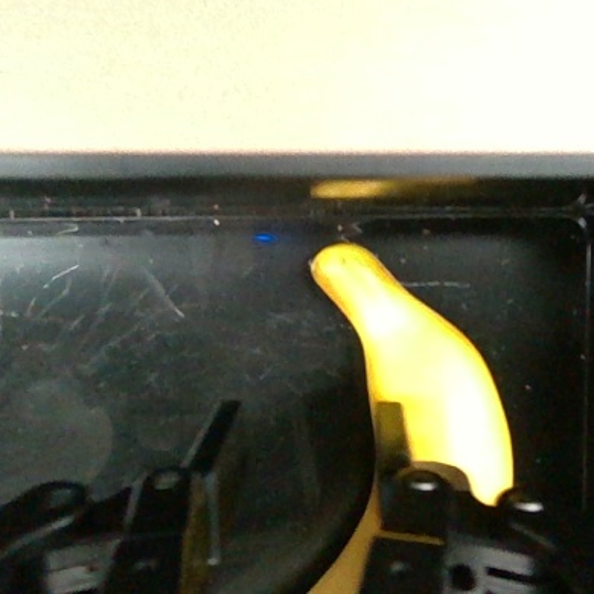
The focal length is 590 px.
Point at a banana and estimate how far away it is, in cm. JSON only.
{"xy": [424, 366], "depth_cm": 15.5}
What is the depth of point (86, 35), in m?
0.18
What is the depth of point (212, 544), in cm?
12.3
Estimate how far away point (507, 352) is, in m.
0.19
